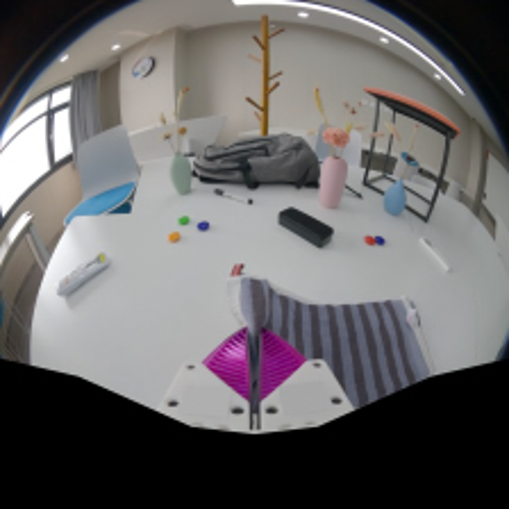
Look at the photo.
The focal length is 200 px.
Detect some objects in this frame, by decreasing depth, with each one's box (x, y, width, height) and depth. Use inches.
- blue chair: [64, 125, 75, 100]; 33.0 in
- gray backpack: [193, 134, 127, 55]; 23.8 in
- green vase: [170, 152, 21, 43]; 22.3 in
- blue vase: [384, 180, 23, 36]; 20.5 in
- pink vase: [318, 157, 30, 52]; 19.2 in
- black rectangular case: [279, 207, 55, 41]; 16.2 in

